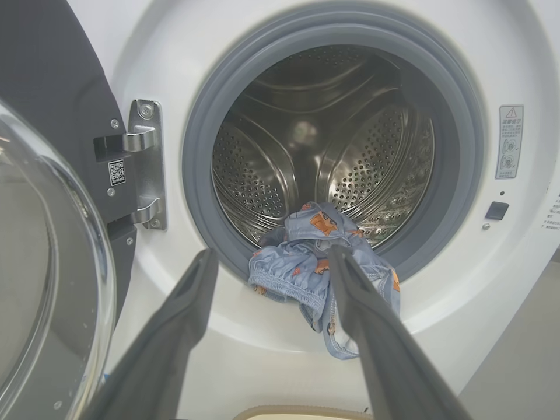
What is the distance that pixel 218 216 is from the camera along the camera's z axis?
0.347 m

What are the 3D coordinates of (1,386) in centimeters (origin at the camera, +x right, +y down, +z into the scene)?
(-19.3, 12.1, 18.1)

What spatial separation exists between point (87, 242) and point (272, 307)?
0.928 feet

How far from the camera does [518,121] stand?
11.68 inches

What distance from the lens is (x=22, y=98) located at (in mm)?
162

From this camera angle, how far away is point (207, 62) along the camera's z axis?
267mm

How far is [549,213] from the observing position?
321mm

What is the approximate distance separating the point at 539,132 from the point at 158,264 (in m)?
0.456

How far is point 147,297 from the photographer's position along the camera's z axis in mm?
347

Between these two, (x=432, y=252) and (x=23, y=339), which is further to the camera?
(x=432, y=252)

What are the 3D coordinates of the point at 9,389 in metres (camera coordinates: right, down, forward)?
(-0.188, 0.124, 0.181)

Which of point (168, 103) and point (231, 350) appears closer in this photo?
point (168, 103)

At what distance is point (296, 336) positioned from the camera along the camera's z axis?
0.404 m

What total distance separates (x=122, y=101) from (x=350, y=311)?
286mm

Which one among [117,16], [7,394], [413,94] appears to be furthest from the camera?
[413,94]

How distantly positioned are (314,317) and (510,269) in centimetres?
25.8

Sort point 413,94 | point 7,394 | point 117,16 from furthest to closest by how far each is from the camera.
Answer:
point 413,94
point 117,16
point 7,394

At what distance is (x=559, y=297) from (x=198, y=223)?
1.335 meters

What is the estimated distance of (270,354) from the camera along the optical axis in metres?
0.399

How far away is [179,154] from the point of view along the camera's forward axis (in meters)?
0.300

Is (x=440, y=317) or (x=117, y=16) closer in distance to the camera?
(x=117, y=16)

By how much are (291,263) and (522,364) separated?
30.54 inches

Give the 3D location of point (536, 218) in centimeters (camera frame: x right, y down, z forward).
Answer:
(30.0, 1.0, 32.3)
